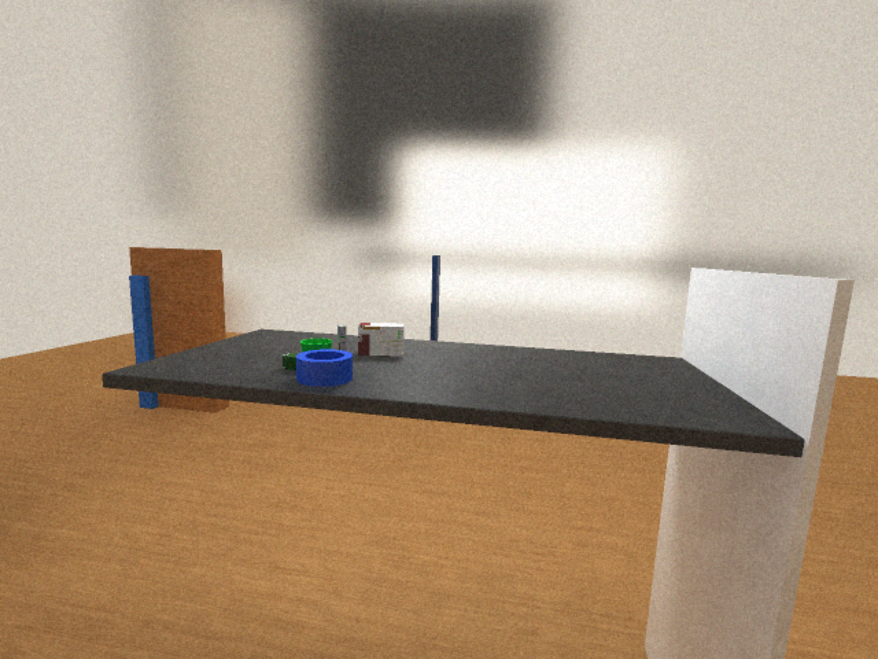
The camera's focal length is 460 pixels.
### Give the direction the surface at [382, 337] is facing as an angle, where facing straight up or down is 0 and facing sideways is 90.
90°.

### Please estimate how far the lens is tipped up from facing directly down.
80°.

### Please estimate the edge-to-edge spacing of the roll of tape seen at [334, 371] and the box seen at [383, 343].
6 in.

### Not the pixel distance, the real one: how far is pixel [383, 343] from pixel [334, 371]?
11 in.

